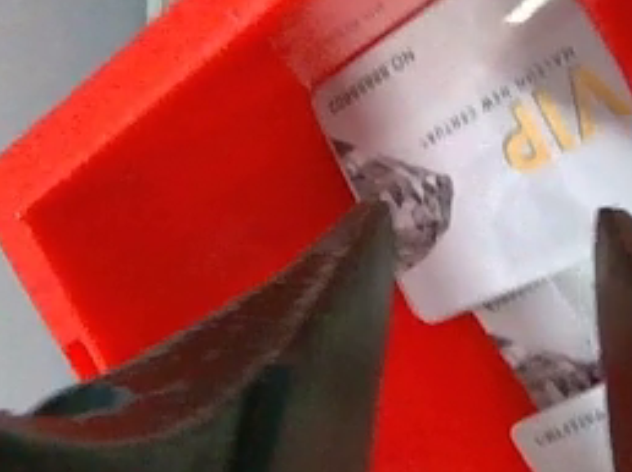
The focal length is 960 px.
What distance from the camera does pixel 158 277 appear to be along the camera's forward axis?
17.9 centimetres

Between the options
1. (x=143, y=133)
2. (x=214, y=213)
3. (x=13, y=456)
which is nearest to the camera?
(x=13, y=456)

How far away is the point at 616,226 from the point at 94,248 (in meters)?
0.088

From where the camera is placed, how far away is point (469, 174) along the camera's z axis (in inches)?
7.43

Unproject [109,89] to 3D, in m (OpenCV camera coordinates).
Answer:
(-0.030, -0.022, 0.149)

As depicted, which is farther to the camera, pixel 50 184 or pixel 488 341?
pixel 488 341

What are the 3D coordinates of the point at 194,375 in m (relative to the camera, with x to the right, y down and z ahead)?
(-0.010, 0.012, 0.087)

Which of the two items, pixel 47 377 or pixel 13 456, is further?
pixel 47 377

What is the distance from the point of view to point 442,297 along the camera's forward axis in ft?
0.671

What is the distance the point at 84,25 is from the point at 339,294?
18.4cm

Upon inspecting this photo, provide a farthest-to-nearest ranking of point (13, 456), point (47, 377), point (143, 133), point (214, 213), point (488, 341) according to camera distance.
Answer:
point (47, 377), point (488, 341), point (214, 213), point (143, 133), point (13, 456)

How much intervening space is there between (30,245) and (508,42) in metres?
0.088

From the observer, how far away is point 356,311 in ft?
0.395

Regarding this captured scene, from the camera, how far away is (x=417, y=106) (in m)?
0.189

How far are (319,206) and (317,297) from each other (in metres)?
0.098

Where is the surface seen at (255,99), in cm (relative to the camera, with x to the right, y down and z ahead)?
(-1.2, -2.7, 19.4)

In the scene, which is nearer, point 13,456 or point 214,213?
point 13,456

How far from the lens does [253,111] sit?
193 millimetres

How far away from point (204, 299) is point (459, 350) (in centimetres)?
6.0

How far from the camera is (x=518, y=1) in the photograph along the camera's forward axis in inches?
6.58

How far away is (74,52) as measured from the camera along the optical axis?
0.898 feet

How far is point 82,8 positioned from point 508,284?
5.75 inches

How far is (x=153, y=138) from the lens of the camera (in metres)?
0.164
